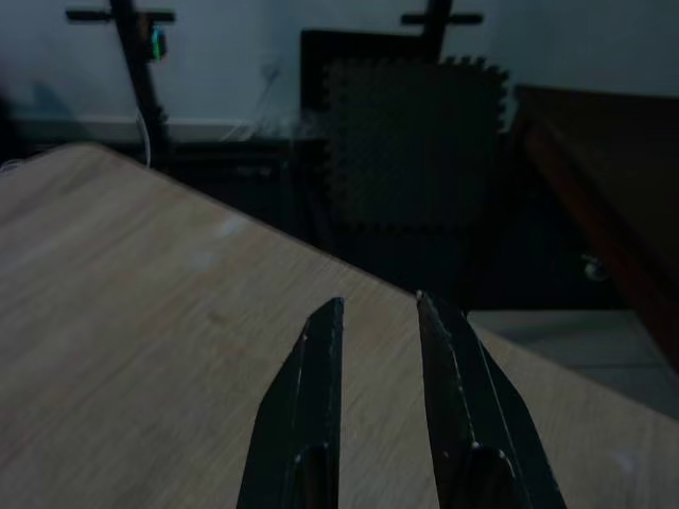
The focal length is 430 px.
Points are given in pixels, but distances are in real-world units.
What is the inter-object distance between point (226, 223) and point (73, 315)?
13.0cm

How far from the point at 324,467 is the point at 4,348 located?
29.0cm

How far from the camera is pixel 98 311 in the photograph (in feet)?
0.959

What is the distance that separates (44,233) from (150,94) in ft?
2.996

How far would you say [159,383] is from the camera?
0.850 ft

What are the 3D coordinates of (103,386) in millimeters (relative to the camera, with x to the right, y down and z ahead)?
(-144, 79, 255)

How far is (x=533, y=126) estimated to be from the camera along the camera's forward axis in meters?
0.603

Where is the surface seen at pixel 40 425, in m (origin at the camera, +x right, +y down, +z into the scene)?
(-0.167, 0.094, 0.236)

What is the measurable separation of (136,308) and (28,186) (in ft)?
0.604

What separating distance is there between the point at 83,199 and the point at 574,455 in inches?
16.09

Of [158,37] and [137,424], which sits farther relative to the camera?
[158,37]

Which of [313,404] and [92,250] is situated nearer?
[313,404]

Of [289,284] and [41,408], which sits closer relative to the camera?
[41,408]

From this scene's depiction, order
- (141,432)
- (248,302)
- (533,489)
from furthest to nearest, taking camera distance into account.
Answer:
1. (248,302)
2. (141,432)
3. (533,489)

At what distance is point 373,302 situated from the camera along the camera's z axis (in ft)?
1.031

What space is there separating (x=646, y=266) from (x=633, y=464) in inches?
8.72

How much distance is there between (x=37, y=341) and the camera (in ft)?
0.892

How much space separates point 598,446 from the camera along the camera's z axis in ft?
0.820

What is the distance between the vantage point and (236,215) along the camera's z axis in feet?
1.220

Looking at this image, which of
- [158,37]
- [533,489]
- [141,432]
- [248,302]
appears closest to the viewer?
[533,489]

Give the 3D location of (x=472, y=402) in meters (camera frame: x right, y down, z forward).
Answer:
(0.021, 0.025, 0.072)

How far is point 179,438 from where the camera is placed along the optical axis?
0.237 m

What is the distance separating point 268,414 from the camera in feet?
0.238
